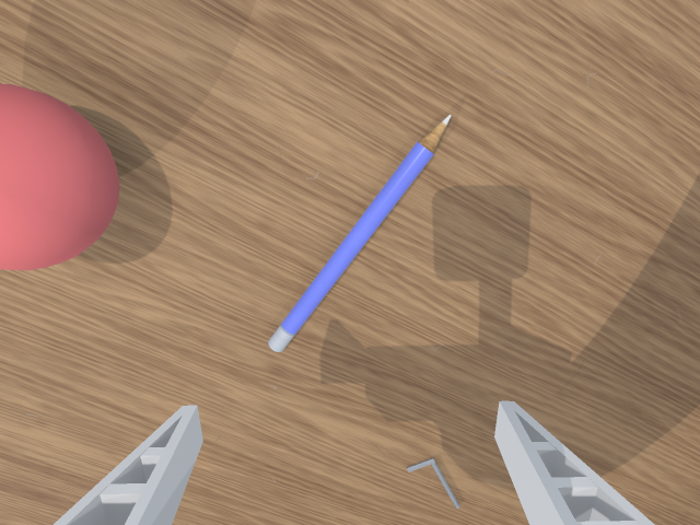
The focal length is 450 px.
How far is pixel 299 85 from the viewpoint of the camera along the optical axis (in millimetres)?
186

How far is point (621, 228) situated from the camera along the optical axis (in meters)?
0.216

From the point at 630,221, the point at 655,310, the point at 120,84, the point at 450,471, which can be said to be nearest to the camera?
the point at 120,84

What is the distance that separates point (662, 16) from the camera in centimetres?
17.9

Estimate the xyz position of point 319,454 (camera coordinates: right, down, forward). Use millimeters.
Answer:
(-18, 116, 271)

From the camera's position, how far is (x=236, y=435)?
263 millimetres

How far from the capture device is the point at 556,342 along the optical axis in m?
0.242

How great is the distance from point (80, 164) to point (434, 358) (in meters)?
0.186

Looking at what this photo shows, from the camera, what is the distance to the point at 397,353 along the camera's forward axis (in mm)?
242

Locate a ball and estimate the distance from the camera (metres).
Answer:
[50, 181], 0.145 metres

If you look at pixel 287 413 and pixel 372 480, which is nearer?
pixel 287 413

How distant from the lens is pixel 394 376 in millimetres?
249

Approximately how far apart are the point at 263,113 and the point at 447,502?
0.261 m

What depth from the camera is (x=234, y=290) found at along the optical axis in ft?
0.736

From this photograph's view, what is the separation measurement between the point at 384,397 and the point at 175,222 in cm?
14.6

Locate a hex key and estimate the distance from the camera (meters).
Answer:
(439, 475), 0.277 meters

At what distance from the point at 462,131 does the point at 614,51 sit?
6.7cm

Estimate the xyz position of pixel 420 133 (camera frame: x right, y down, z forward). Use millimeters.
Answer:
(31, -56, 195)

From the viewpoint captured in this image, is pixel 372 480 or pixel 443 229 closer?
pixel 443 229

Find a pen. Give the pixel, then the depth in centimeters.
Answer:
(358, 236), 20.5 centimeters
